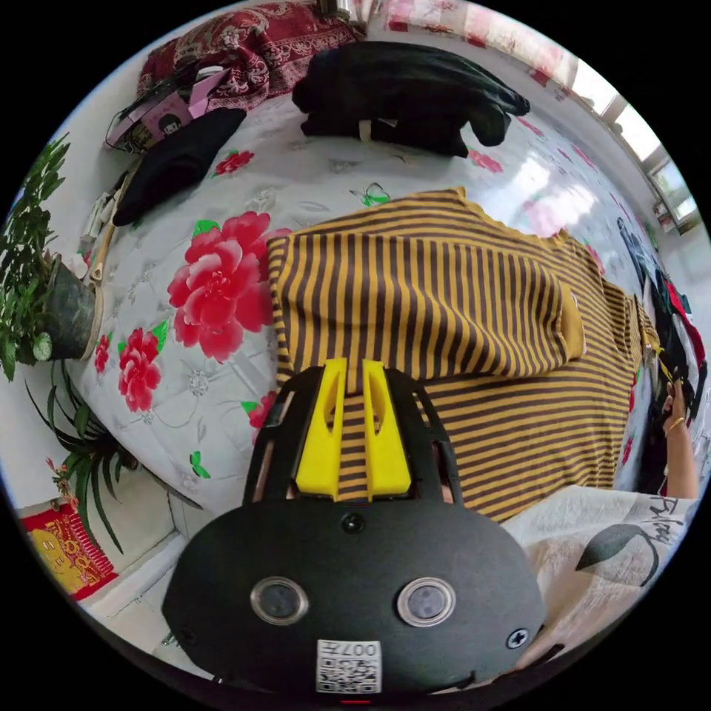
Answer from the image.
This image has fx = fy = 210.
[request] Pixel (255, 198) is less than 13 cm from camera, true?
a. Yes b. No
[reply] b
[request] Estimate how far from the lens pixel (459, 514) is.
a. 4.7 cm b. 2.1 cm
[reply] a
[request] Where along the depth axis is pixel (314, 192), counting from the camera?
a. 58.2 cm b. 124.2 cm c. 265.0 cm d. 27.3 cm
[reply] d
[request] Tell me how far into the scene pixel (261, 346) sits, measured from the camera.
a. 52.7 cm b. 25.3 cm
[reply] b
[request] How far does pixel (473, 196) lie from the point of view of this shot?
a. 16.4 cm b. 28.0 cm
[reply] b
